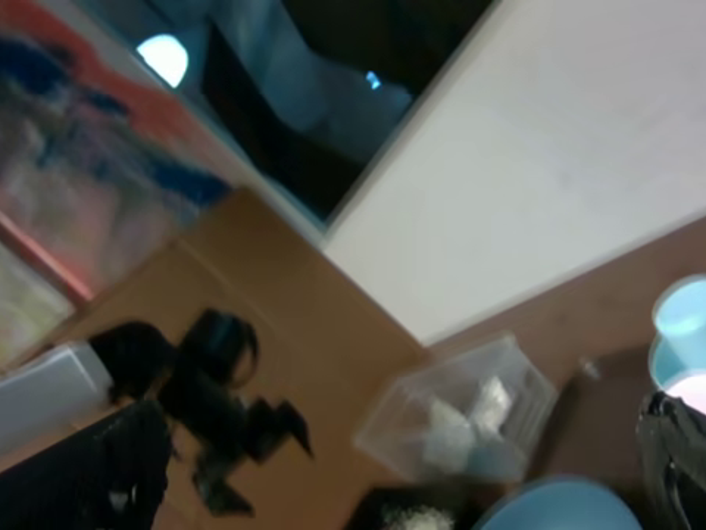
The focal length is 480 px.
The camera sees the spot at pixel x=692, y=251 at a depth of 53 cm.
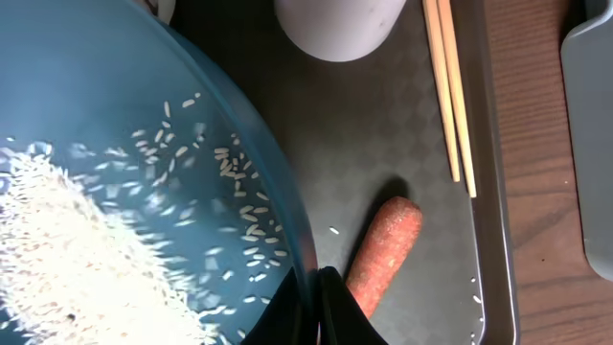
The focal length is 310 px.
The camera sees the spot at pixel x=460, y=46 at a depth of 19 cm.
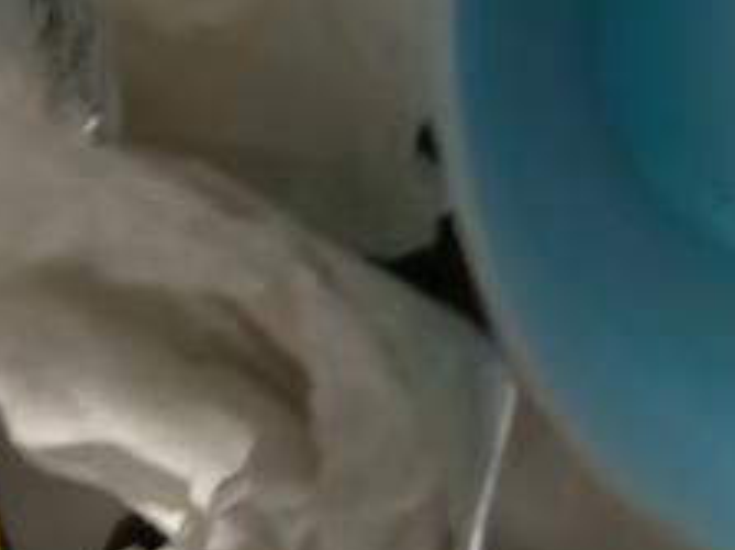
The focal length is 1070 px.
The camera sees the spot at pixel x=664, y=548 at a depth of 15 cm.
